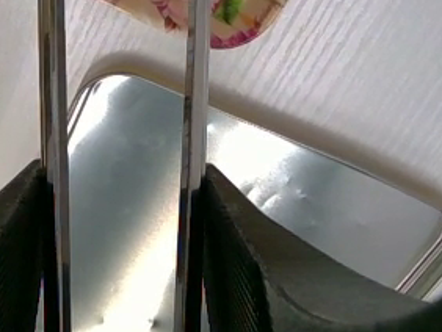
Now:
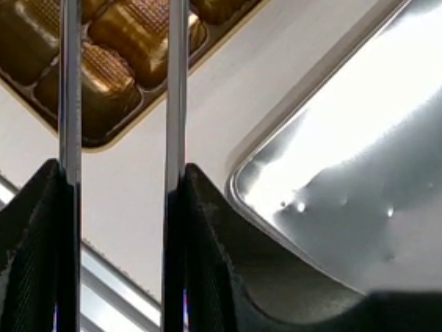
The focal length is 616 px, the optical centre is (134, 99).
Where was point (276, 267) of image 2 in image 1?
on the gripper
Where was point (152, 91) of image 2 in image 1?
out of view
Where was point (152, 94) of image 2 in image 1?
out of view
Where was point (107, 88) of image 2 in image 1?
out of view
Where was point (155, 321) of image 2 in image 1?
out of view
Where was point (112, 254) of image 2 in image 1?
out of view
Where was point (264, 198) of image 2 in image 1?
out of view
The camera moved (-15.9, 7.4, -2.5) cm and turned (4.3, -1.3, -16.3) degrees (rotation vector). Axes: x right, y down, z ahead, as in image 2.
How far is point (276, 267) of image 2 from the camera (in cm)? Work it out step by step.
Match in image 1: it moves with the camera, so can't triangulate
Depth ≈ 8.6 cm
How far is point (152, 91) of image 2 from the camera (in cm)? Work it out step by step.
Match in image 1: out of view, so can't triangulate
Depth ≈ 28.1 cm
